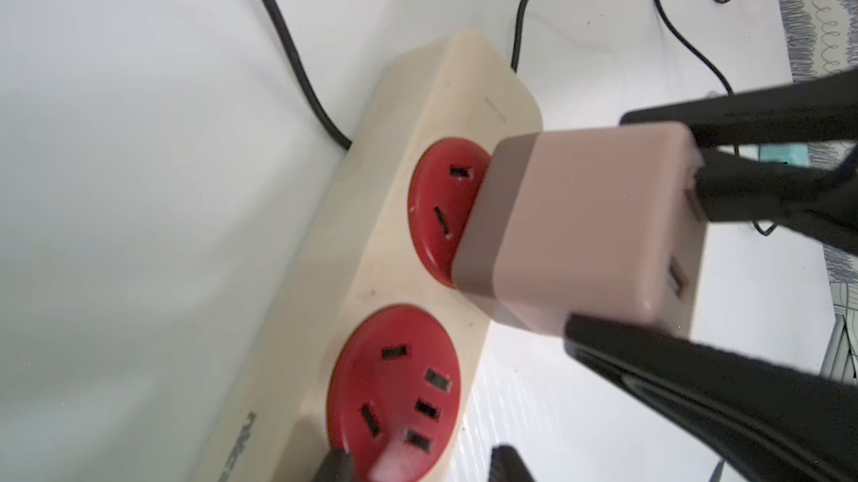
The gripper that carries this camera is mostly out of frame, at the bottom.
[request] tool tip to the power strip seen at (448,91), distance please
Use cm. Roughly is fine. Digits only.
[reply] 8
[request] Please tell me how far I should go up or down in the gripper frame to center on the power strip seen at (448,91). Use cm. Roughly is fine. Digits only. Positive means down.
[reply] -5
